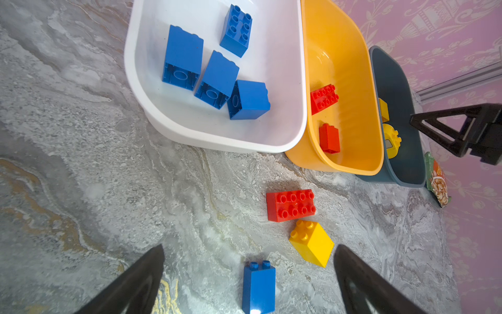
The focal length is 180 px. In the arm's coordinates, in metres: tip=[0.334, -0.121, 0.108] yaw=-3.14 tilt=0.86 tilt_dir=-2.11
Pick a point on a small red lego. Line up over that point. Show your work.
Small red lego: at (328, 132)
Where the gripper would land: (196, 230)
Error right in the picture: about 0.196 m
Error up in the picture: about 0.126 m
Picture right, in the arm's axes = (cos(yaw), sin(yaw)) = (cos(-3.14), sin(-3.14)) = (-1.000, -0.002)
Picture up, in the arm's axes = (-sin(yaw), cos(yaw)) = (0.002, -1.000)
Move = error right * picture right + error up * picture up = 0.196 * (-1.000, -0.002) + 0.126 * (0.002, -1.000) = (-0.196, -0.126) m
Target = tip + move = (0.334, -0.121) + (-0.196, -0.126) = (0.138, -0.247) m
Length of the move = sqrt((-0.196)^2 + (-0.126)^2) = 0.233 m
Lined up before moving (within 0.02 m)? 0.233 >= 0.02, so no
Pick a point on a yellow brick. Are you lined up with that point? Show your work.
Yellow brick: at (311, 241)
Where the gripper would land: (196, 230)
Error right in the picture: about 0.125 m
Error up in the picture: about -0.017 m
Picture right, in the arm's axes = (cos(yaw), sin(yaw)) = (cos(-3.14), sin(-3.14)) = (-1.000, -0.002)
Picture up, in the arm's axes = (-sin(yaw), cos(yaw)) = (0.002, -1.000)
Move = error right * picture right + error up * picture up = 0.125 * (-1.000, -0.002) + (-0.017) * (0.002, -1.000) = (-0.125, 0.017) m
Target = tip + move = (0.334, -0.121) + (-0.125, 0.017) = (0.209, -0.104) m
Length of the move = sqrt((-0.125)^2 + 0.017^2) = 0.126 m
Lined up (within 0.02 m)? 0.126 >= 0.02, so no
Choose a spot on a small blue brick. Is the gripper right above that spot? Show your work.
Small blue brick: at (222, 70)
Where the gripper would land: (196, 230)
Error right in the picture: about 0.006 m
Error up in the picture: about 0.150 m
Picture right, in the arm's axes = (cos(yaw), sin(yaw)) = (cos(-3.14), sin(-3.14)) = (-1.000, -0.002)
Picture up, in the arm's axes = (-sin(yaw), cos(yaw)) = (0.002, -1.000)
Move = error right * picture right + error up * picture up = 0.006 * (-1.000, -0.002) + 0.150 * (0.002, -1.000) = (-0.006, -0.150) m
Target = tip + move = (0.334, -0.121) + (-0.006, -0.150) = (0.328, -0.271) m
Length of the move = sqrt((-0.006)^2 + (-0.150)^2) = 0.150 m
Lined up (within 0.02 m)? 0.150 >= 0.02, so no
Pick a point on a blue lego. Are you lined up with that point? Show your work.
Blue lego: at (183, 50)
Where the gripper would land: (196, 230)
Error right in the picture: about -0.033 m
Error up in the picture: about 0.154 m
Picture right, in the arm's axes = (cos(yaw), sin(yaw)) = (cos(-3.14), sin(-3.14)) = (-1.000, -0.002)
Picture up, in the arm's axes = (-sin(yaw), cos(yaw)) = (0.002, -1.000)
Move = error right * picture right + error up * picture up = -0.033 * (-1.000, -0.002) + 0.154 * (0.002, -1.000) = (0.033, -0.154) m
Target = tip + move = (0.334, -0.121) + (0.033, -0.154) = (0.367, -0.275) m
Length of the move = sqrt(0.033^2 + (-0.154)^2) = 0.157 m
Lined up (within 0.02 m)? 0.157 >= 0.02, so no
